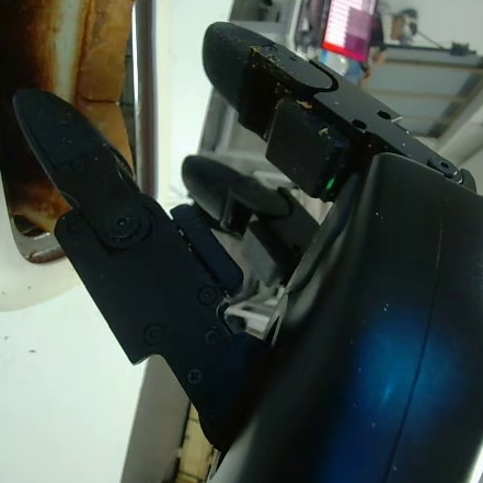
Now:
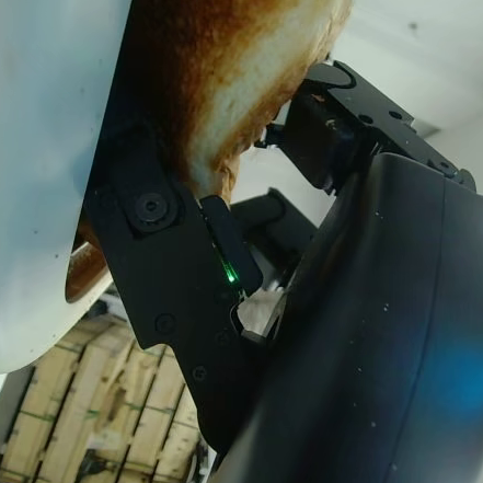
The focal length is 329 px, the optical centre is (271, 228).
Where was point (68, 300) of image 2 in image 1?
[32, 262]
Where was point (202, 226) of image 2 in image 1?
moved
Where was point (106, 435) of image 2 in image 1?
hidden
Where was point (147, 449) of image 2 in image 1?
hidden
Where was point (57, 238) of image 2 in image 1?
out of view
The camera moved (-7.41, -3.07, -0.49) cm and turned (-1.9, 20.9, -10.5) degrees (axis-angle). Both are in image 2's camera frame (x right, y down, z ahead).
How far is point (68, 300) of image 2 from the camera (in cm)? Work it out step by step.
Same point in image 1: (32, 262)
Lens distortion: small
Corrected for the turn = (32, 262) rotated by (1.9, -20.9, 10.5) degrees = (-235, 185)
Parallax in x = -235 - 68 = -303 px
Pixels from centre = -235 - 271 = -506 px
Depth = (focal length · move right - pixels from centre · move ahead) / parallax = (329 · (-7.41) - (-506) · (-0.49)) / (-303) = (-2437.89 - 247.94) / (-303) = -2685.83 / (-303) = 8.9 cm
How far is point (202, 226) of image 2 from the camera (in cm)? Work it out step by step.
Same point in image 1: it moved, so can't triangulate
Depth by eye ≈ 7.4 cm
